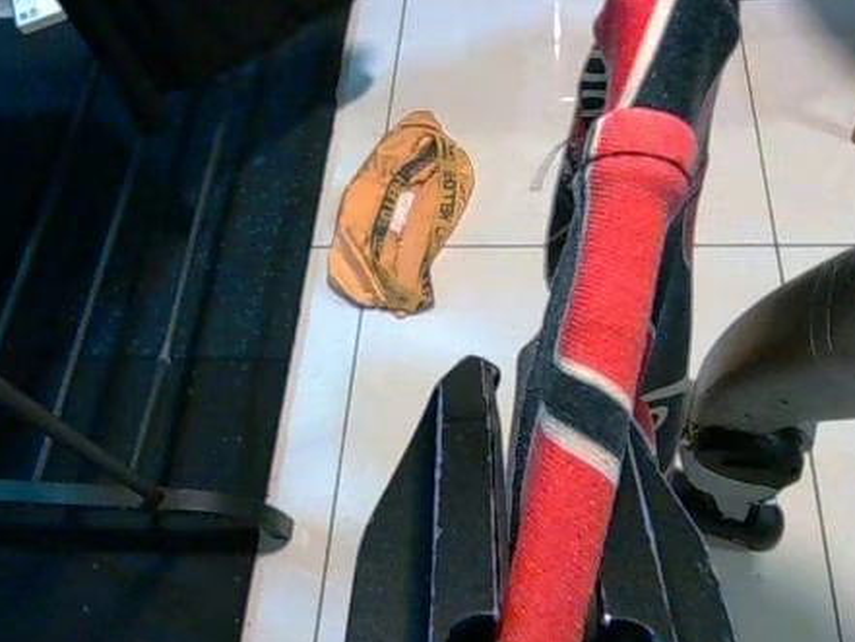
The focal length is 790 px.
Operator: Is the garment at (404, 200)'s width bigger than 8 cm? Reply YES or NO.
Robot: YES
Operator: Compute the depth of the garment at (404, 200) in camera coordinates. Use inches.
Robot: 43.9 in
